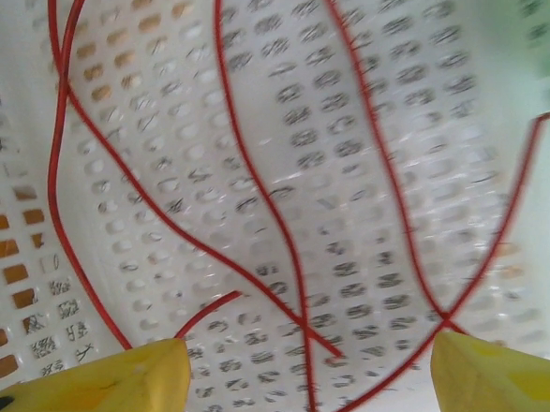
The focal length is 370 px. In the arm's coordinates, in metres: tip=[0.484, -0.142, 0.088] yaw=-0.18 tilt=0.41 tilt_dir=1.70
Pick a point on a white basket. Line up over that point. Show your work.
White basket: at (144, 49)
Spot straight below the gripper: (327, 292)
Gap right in the picture ≈ -0.075 m
Gap up in the picture ≈ 0.103 m
Picture right, in the arm's axes = (cos(yaw), sin(yaw)) = (cos(-0.18), sin(-0.18)) = (0.984, -0.179)
Picture up, in the arm's axes = (-sin(yaw), cos(yaw)) = (0.179, 0.984)
Move = gap right × picture right + gap up × picture up = -0.075 × (0.984, -0.179) + 0.103 × (0.179, 0.984) = (-0.055, 0.115) m
Goal = tip + move = (0.484, -0.142) + (-0.055, 0.115) = (0.429, -0.027) m
Length of the move = √((-0.055)² + 0.115²) = 0.127 m
Lined up to begin with (within 0.02 m)? 0.127 ≥ 0.02, so no
